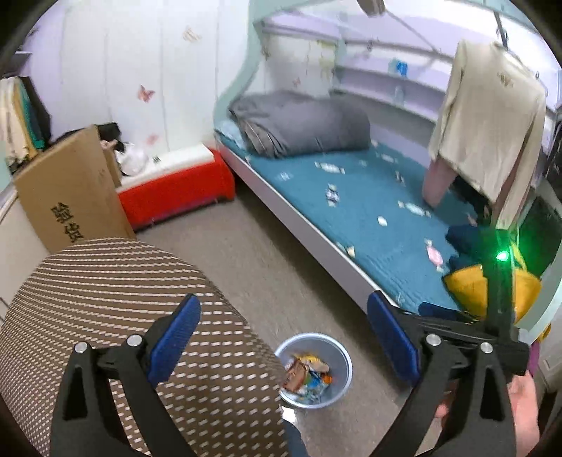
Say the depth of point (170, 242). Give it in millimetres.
1228 mm

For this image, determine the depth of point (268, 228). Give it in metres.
1.36 m

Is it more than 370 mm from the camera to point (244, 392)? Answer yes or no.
No

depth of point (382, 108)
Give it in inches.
55 in

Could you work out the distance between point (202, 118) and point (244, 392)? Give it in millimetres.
1651 mm

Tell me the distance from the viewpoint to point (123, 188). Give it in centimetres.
103 cm

